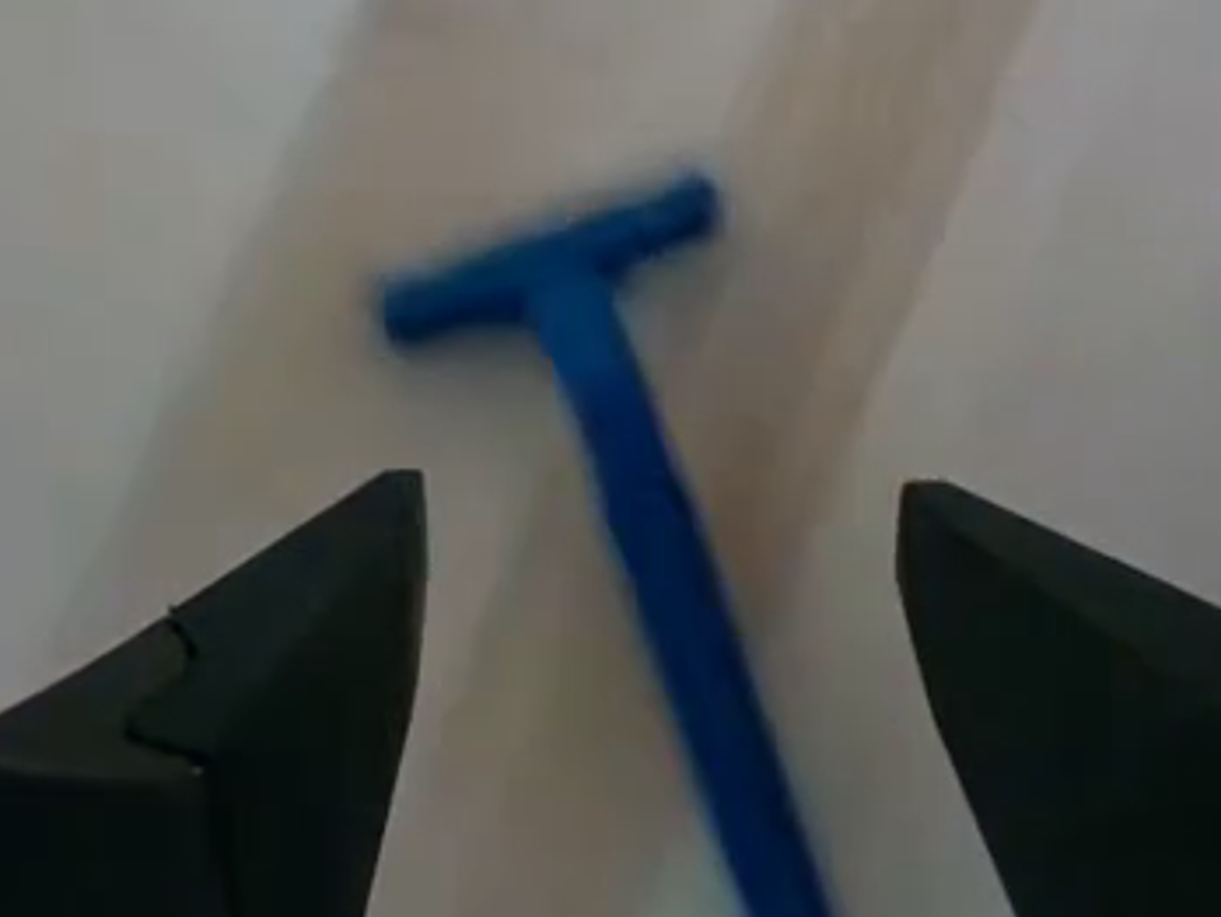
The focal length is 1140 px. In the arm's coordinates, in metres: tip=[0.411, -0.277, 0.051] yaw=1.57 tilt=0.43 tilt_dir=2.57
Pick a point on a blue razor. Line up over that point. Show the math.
Blue razor: pixel (624, 439)
Where the gripper would land: (586, 483)
Error right in the picture ≈ 0.004 m
Error up in the picture ≈ 0.006 m
Picture right, in the arm's axes = (cos(yaw), sin(yaw)) = (cos(1.57), sin(1.57)) = (0.001, 1.000)
Picture up, in the arm's axes = (-sin(yaw), cos(yaw)) = (-1.000, 0.001)
Move = error right × picture right + error up × picture up = 0.004 × (0.001, 1.000) + 0.006 × (-1.000, 0.001) = (-0.006, 0.004) m
New position = tip + move = (0.411, -0.277) + (-0.006, 0.004) = (0.405, -0.273) m
Distance to move = √((-0.006)² + 0.004²) = 0.007 m
Already lined up (within 0.02 m)? 0.007 < 0.02, so yes
